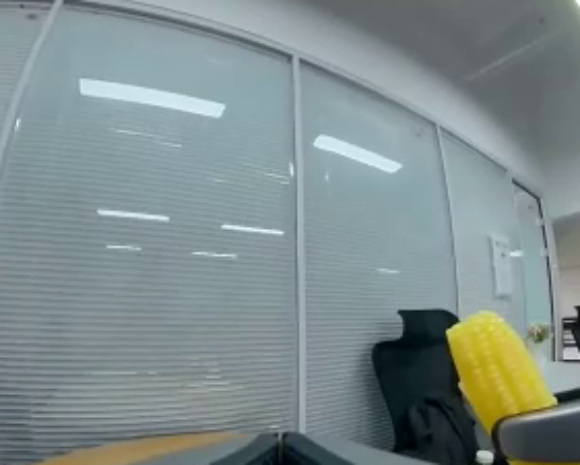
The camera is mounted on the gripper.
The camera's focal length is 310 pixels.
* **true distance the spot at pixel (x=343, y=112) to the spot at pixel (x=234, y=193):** 2.5 feet
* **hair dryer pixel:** Not in view
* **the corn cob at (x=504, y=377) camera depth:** 0.5 feet
